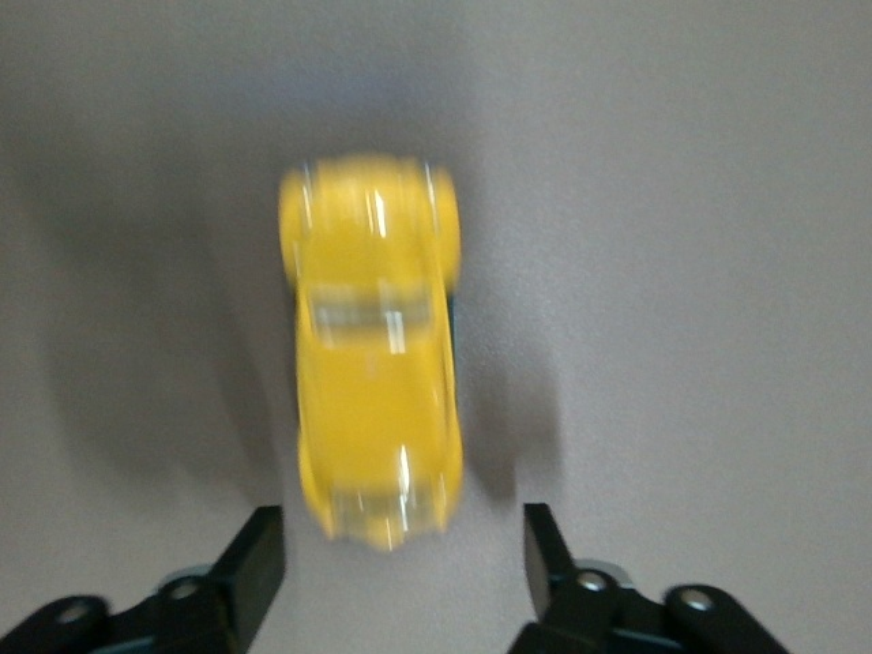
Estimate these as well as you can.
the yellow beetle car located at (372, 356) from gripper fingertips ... 7 cm
